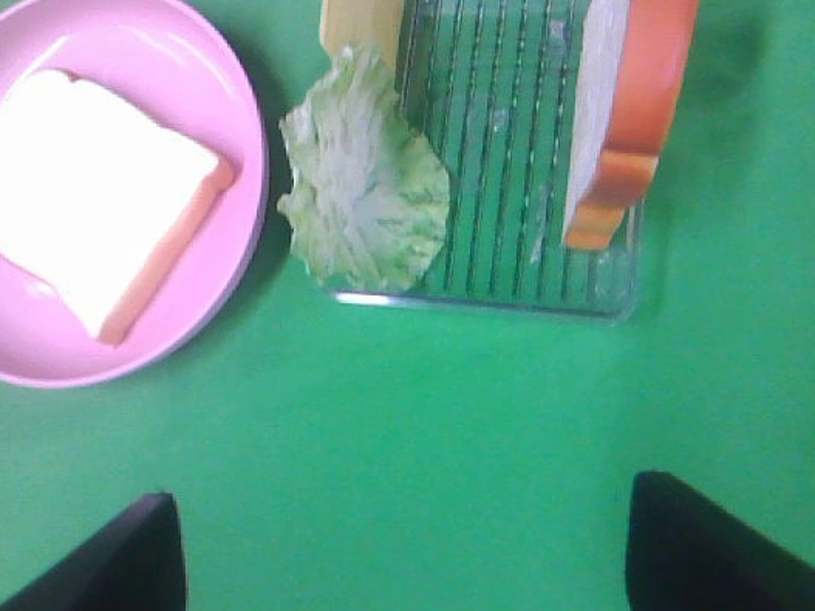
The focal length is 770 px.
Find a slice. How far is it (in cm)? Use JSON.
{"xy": [87, 194], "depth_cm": 38.3}
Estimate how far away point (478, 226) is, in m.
0.367
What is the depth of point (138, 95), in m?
0.412
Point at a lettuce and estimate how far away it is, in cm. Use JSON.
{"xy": [365, 209], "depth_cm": 35.2}
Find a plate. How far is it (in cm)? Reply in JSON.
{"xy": [146, 47], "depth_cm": 41.5}
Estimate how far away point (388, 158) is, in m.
0.373
